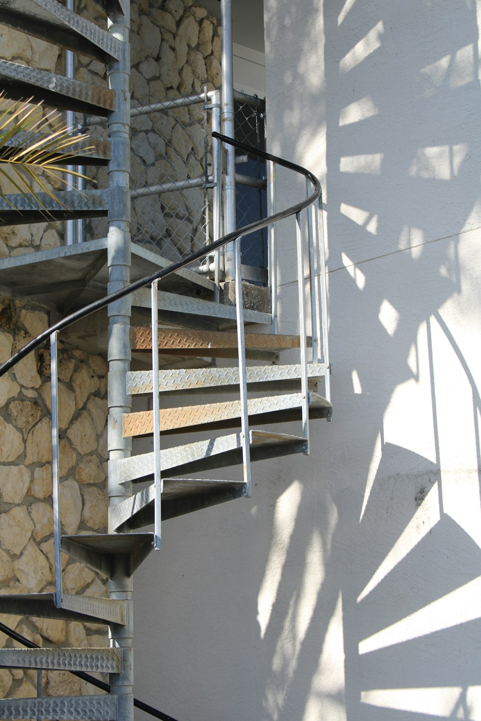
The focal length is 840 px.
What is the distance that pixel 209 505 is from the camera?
10.3 ft

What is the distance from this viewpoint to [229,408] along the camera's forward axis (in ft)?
10.5

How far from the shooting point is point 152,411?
123 inches

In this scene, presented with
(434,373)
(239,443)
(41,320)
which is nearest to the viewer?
(239,443)

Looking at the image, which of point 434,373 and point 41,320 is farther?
point 41,320

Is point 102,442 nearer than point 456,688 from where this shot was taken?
No

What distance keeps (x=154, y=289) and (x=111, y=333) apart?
0.39 m

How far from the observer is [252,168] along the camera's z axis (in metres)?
5.65

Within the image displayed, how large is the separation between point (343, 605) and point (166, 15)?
3.92 metres

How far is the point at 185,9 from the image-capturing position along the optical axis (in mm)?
5652

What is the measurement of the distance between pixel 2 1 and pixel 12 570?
2448 mm

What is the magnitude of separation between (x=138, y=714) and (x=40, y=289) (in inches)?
87.1

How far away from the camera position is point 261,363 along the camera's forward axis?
436 centimetres

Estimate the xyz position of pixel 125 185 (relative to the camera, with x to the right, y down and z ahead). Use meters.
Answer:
(-0.47, -0.72, 3.44)

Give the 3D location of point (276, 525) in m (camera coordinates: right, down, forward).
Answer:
(0.17, 0.78, 3.98)

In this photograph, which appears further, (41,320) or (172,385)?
(41,320)

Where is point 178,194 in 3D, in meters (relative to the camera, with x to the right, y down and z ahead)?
(-0.40, -1.07, 5.38)

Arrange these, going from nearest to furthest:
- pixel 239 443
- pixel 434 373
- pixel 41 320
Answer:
pixel 239 443 → pixel 434 373 → pixel 41 320

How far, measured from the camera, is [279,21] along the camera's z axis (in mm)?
4465

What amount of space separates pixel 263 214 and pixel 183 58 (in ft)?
4.02

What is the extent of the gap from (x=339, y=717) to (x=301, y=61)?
10.4ft

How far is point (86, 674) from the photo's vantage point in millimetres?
3848

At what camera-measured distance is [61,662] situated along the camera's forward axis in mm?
2967
